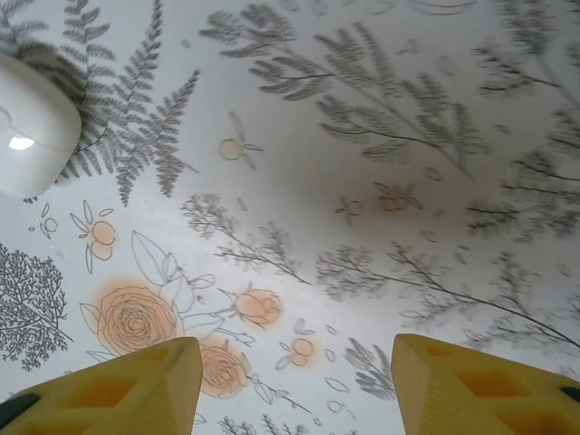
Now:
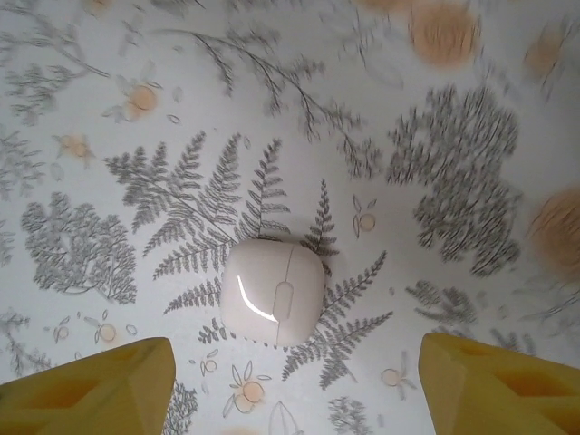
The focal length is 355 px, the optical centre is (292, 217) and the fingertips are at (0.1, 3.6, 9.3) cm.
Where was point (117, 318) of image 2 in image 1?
out of view
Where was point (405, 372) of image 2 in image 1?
[243, 137]
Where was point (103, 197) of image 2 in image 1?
out of view
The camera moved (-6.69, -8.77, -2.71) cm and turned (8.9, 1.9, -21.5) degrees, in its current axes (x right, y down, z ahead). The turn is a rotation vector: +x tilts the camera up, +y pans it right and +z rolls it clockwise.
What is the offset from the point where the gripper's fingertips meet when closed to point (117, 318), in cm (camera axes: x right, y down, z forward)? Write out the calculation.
Same point in image 1: out of view, so can't triangulate
Estimated depth ≈ 18.2 cm
Right of the camera = (x − centre x) × depth ÷ focal length = (117 − 292) × 18.2 ÷ 355 = -9.0 cm
Down from the camera = (y − centre y) × depth ÷ focal length = (318 − 217) × 18.2 ÷ 355 = 5.2 cm
From the fingertips = (right, down, depth) − fingertips = (-9.0, 5.2, 18.2) − (0.1, 3.6, 9.3) = (-9.1, 1.6, 8.9) cm
Is that point where the fingertips would close? no
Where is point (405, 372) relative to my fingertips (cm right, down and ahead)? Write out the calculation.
Same point in image 1: (243, 137)
Lens distortion: small
Without the rotation = (243, 137) rotated by (-8.9, -1.9, 21.5) degrees = (255, 178)
Parallax in y = 178 − 372 = -194 px
Pixels from centre = 178 − 217 = -39 px
Depth = (focal length × move down − pixels from centre × move ahead) ÷ parallax = (355 × (-8.77) − (-39) × (-2.71)) ÷ (-194) = (-3113.35 − 105.69) ÷ (-194) = -3219.04 ÷ (-194) = 16.6 cm
Right of the camera ≈ 5.3 cm
Down from the camera ≈ 7.4 cm
From the fingertips = (right, down, depth) − fingertips = (5.3, 7.4, 16.6) − (0.1, 3.6, 9.3) = (5.2, 3.8, 7.3) cm
Is that point where the fingertips would close? no
